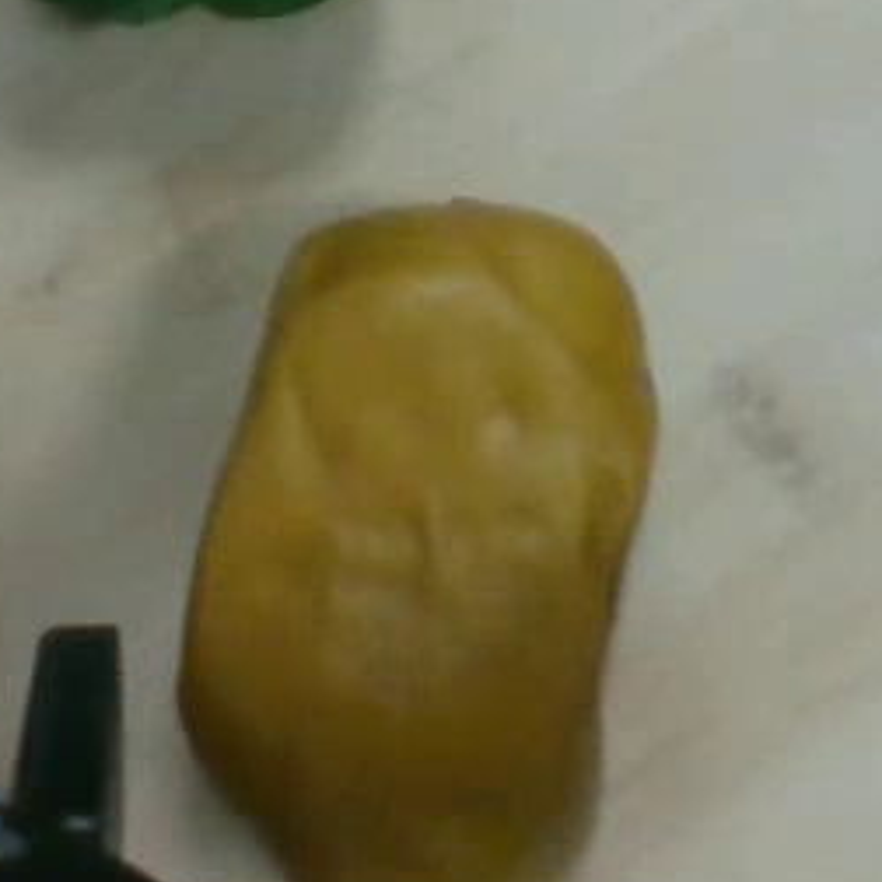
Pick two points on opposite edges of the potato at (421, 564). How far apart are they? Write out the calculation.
Physical span ~ 5.3 cm
Opposite edges: (204, 523), (617, 601)
Span in the image = sqrt((617 - 204)**2 + (601 - 523)**2) = 420 px
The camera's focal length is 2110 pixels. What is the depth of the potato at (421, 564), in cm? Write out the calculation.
Depth = focal length * physical span / span in the image = 2110 * 5.3 / 420 = 26.6 cm
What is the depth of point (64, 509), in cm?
32.2
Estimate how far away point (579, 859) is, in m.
0.307
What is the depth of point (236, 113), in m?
0.335
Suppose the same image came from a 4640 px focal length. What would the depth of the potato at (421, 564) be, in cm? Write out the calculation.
Depth = focal length * physical span / span in the image = 4640 * 5.3 / 420 = 58.6 cm
